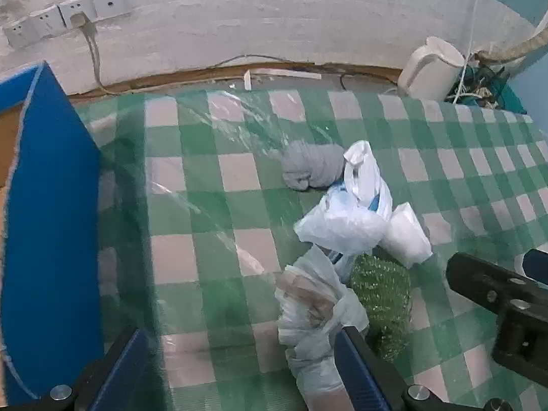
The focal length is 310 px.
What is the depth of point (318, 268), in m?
0.183
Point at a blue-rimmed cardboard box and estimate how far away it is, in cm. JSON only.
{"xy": [34, 140], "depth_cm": 13.6}
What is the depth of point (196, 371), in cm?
18.7
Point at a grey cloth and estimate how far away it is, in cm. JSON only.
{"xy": [309, 165], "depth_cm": 22.2}
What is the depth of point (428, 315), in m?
0.222
